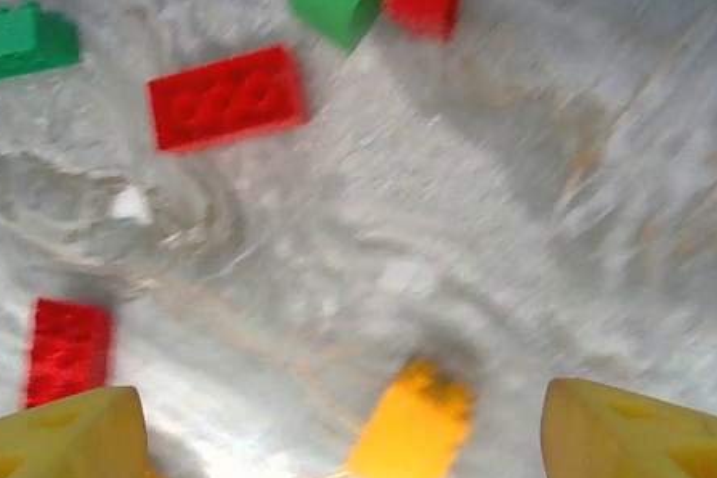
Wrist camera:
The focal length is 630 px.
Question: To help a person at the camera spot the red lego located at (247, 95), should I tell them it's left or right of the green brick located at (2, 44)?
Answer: right

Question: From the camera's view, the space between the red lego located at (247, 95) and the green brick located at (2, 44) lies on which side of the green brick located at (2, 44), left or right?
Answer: right

